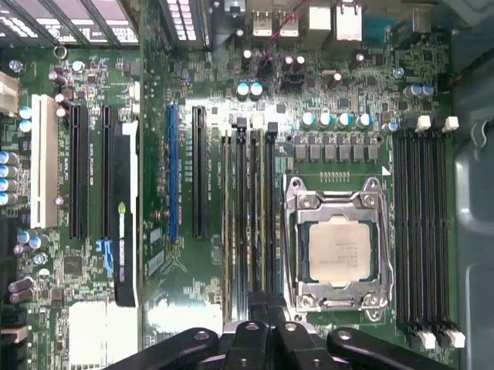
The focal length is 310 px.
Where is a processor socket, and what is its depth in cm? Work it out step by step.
Location: (338, 248)
Edge pixels: (338, 191), (338, 309)
Size in the image = 309 - 191 = 118 px
Physical size ≈ 8.2 cm
Depth = focal length · physical size / size in the image = 310 · 8.2 / 118 = 21.5 cm
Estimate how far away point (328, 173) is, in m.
0.218
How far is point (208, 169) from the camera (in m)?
0.213
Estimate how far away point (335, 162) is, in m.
0.219
